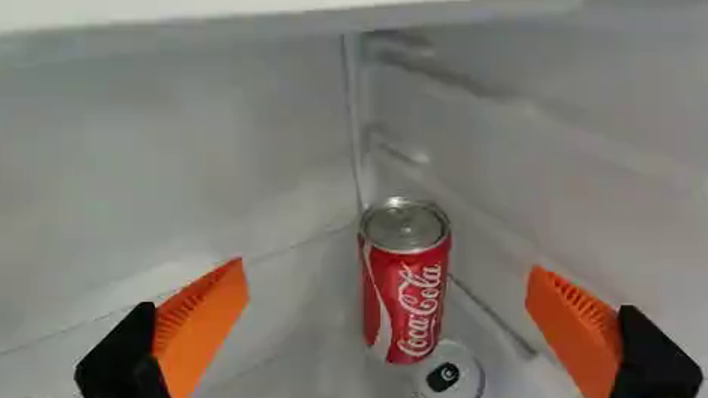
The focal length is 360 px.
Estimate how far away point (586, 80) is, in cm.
16.8
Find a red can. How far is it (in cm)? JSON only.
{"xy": [405, 286], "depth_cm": 20.6}
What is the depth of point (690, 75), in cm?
13.4
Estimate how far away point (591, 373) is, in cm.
12.7
